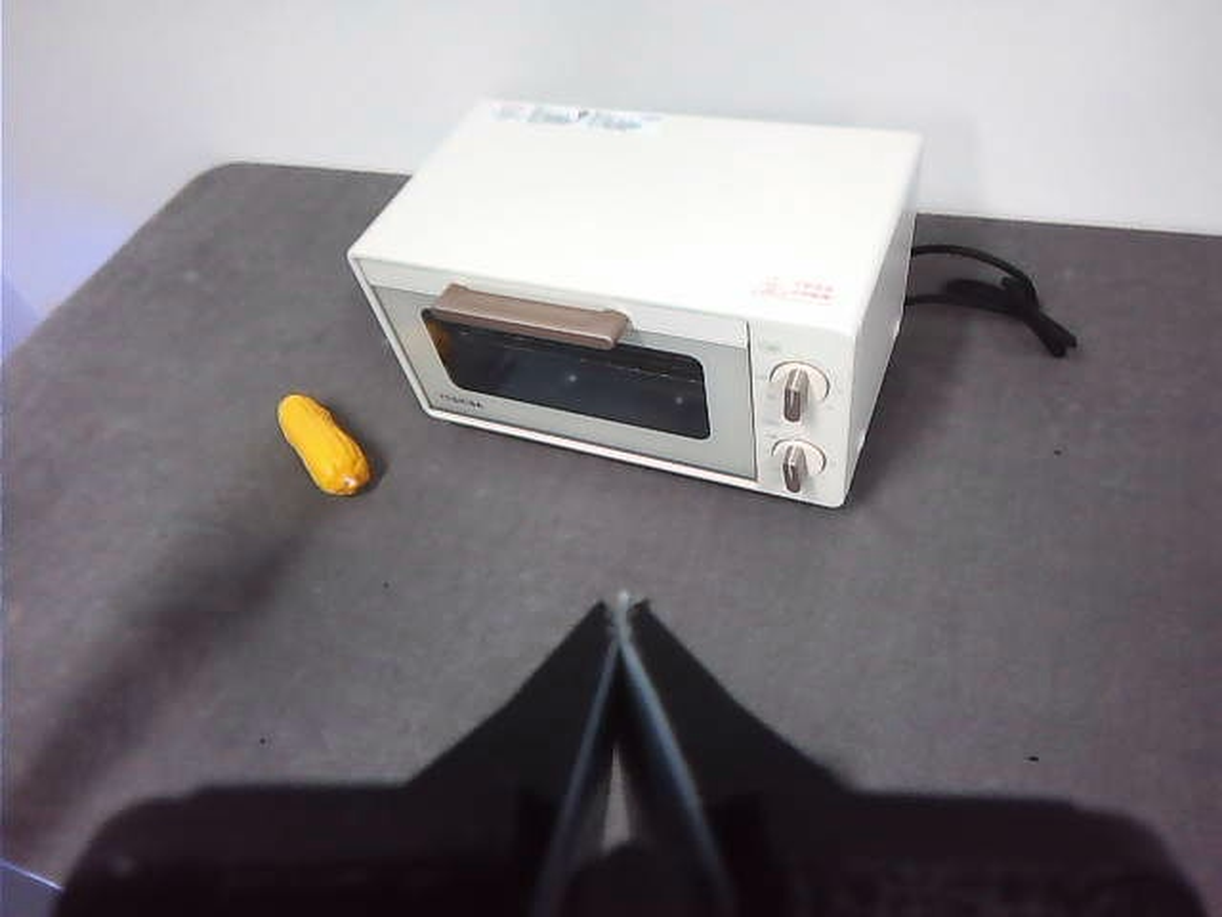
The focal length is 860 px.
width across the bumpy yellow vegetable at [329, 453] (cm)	4.0
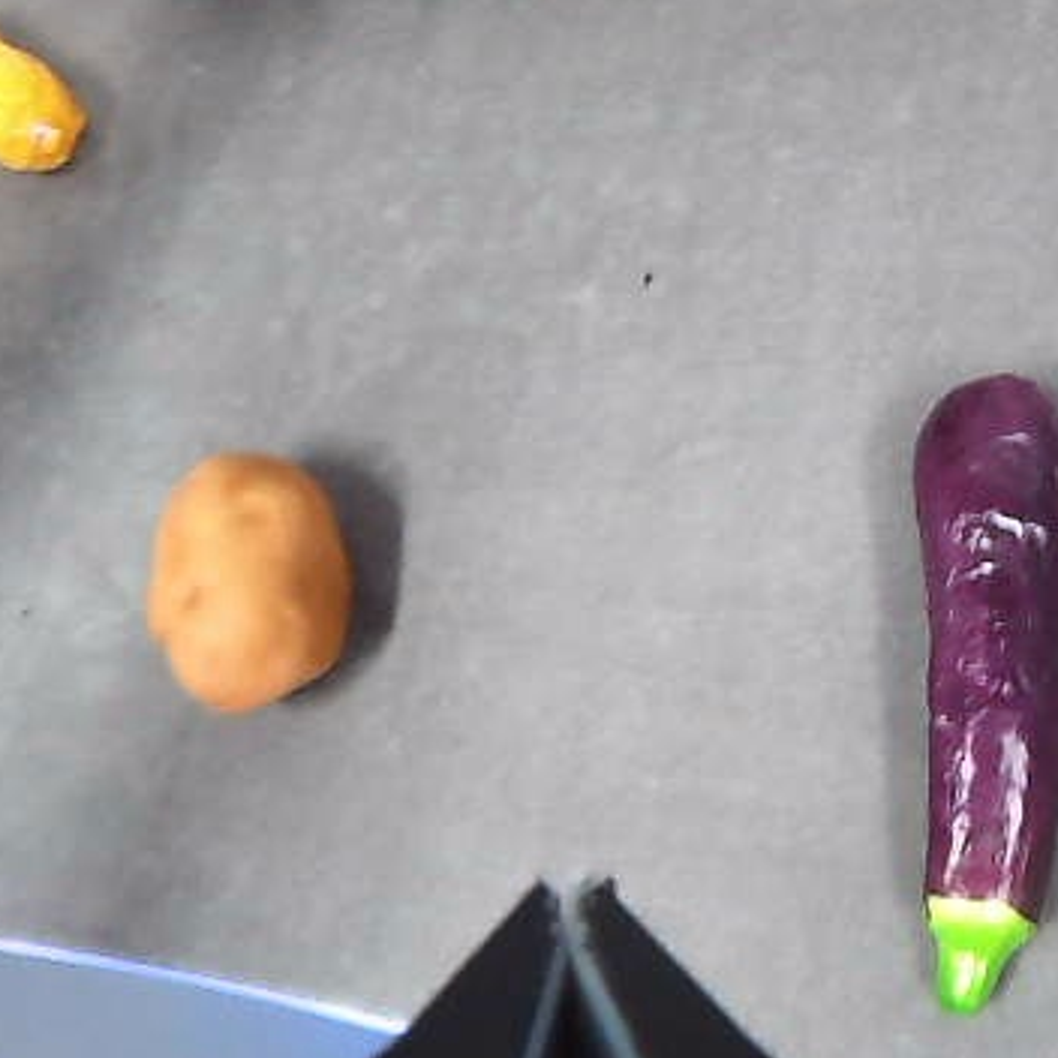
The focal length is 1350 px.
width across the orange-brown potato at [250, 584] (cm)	6.3
